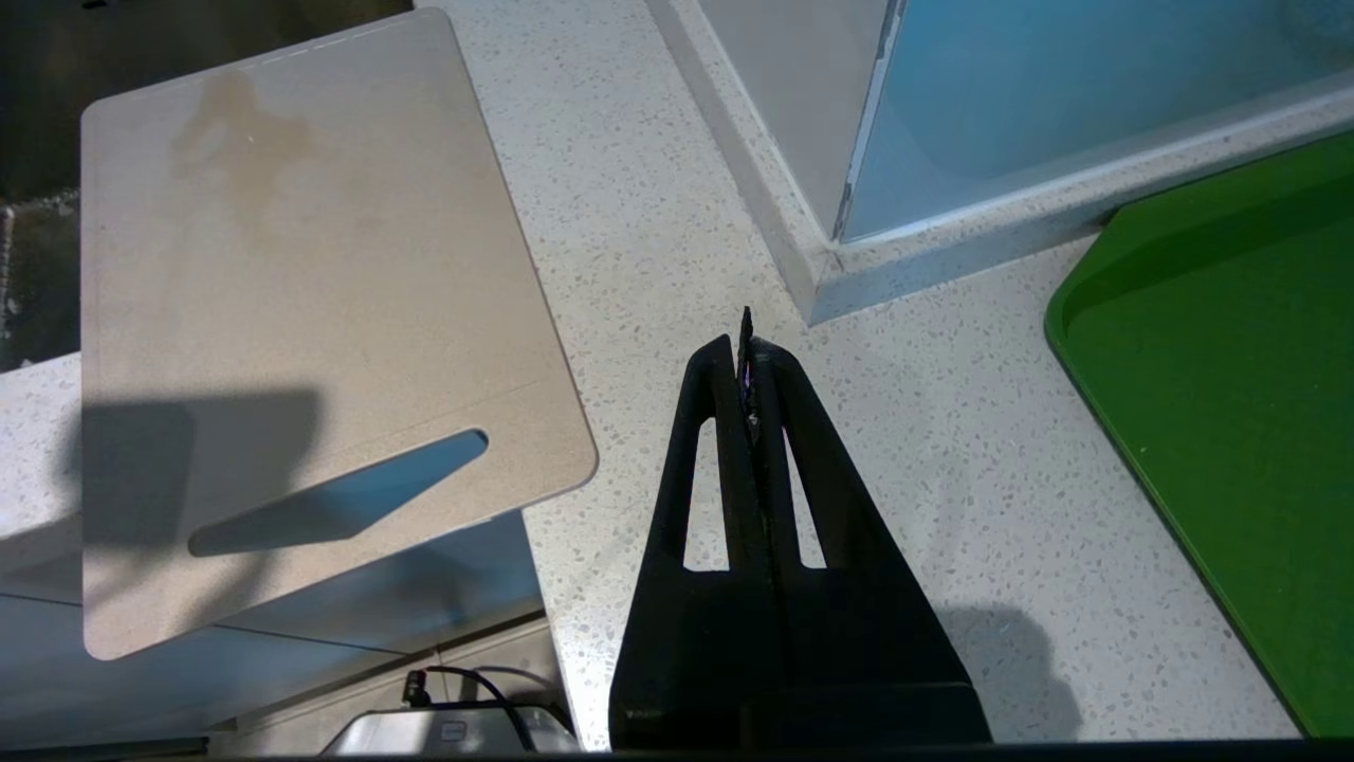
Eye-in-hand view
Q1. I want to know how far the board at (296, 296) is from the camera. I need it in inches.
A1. Around 14.9 in.

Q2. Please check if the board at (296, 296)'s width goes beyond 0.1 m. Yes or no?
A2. Yes

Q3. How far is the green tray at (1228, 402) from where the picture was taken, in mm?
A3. It's about 341 mm away.

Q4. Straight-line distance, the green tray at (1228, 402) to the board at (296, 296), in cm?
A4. They're about 49.9 cm apart.

